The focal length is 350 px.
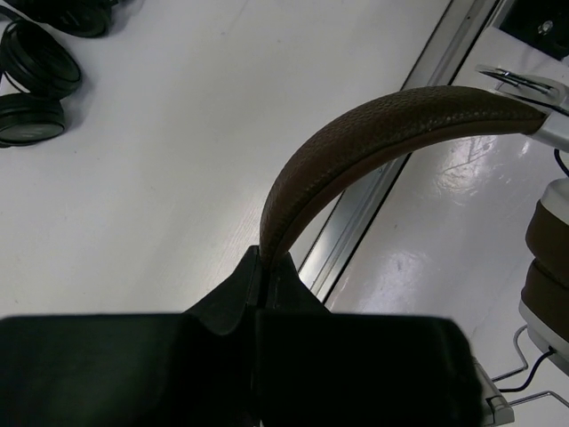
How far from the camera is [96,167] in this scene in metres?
0.39

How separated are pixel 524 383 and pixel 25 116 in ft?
1.87

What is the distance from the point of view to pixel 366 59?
14.31 inches

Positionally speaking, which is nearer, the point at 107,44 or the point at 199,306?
the point at 199,306

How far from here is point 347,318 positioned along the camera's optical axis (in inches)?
1.34

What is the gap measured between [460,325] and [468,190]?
0.14 m

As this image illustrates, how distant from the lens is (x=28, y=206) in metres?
0.40

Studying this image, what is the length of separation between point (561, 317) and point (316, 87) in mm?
296

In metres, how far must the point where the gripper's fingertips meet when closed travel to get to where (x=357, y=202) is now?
0.24

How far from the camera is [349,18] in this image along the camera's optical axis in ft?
1.19

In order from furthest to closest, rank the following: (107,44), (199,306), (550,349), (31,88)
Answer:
1. (107,44)
2. (31,88)
3. (550,349)
4. (199,306)

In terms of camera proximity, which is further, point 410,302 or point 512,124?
point 410,302

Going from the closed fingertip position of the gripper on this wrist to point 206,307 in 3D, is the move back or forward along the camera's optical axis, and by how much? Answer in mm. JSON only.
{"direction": "back", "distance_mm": 65}

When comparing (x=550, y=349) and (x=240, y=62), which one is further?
(x=240, y=62)

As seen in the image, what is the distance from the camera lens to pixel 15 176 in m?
0.40

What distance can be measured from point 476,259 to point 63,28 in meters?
0.49

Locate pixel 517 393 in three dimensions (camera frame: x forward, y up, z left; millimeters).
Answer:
(360, -184, -243)

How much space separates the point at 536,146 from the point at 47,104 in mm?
493

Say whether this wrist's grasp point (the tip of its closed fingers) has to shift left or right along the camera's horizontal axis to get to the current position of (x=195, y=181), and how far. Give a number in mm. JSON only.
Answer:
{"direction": "left", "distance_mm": 92}

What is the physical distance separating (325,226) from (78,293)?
0.965 ft

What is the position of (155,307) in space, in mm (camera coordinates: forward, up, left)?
(394, -102, 146)

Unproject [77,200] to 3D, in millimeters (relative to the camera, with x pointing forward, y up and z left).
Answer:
(396, 19, 236)

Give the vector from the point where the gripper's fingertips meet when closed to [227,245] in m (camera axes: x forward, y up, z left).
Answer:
(0.235, -0.015, 0.057)

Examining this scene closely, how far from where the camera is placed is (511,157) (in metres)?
0.35

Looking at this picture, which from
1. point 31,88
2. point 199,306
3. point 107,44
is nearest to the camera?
point 199,306

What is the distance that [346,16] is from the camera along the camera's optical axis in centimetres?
36.3

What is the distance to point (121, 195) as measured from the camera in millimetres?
392
